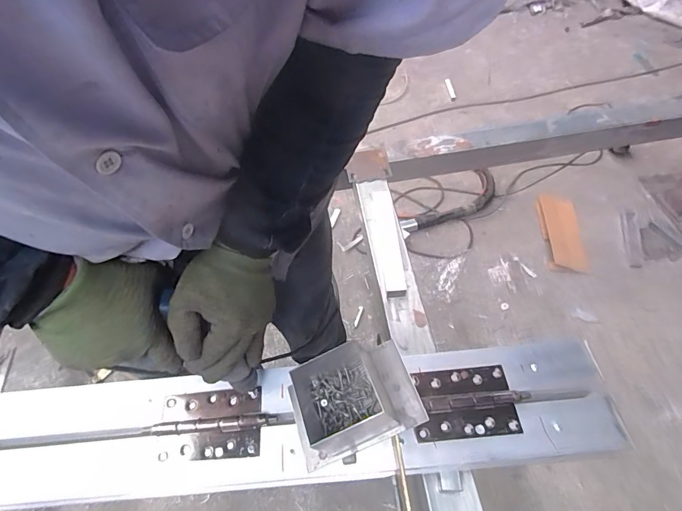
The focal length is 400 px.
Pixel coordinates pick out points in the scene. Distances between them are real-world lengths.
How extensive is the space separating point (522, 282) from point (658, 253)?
549 millimetres

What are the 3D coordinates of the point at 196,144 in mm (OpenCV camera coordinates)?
(-97, -75, 269)

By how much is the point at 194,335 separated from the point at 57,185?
211 mm

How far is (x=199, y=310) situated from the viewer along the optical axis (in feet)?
1.292

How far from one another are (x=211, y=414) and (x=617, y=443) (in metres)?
0.577

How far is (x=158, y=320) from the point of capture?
0.399 m

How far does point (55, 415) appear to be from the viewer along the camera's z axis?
62.7cm

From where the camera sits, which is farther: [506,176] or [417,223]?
[506,176]

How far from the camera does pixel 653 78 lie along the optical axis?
2.230 meters

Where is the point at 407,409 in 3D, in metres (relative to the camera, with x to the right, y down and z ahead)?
(0.089, 0.208, 0.550)

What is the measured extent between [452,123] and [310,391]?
5.803 ft

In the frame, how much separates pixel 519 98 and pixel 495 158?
134.2 centimetres

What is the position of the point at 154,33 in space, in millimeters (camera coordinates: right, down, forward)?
(-76, -90, 161)

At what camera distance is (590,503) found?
103.0cm

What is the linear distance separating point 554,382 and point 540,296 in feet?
2.749

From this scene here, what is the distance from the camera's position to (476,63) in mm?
2281

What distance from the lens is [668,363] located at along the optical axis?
123.1 cm

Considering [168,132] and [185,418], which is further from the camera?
[185,418]

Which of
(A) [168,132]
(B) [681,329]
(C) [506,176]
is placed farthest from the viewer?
(C) [506,176]

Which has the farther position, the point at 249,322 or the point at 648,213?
the point at 648,213

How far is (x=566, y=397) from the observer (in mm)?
603

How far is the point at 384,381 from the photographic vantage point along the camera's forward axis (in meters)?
0.579

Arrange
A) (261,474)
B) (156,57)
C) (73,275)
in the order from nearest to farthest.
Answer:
(156,57), (73,275), (261,474)
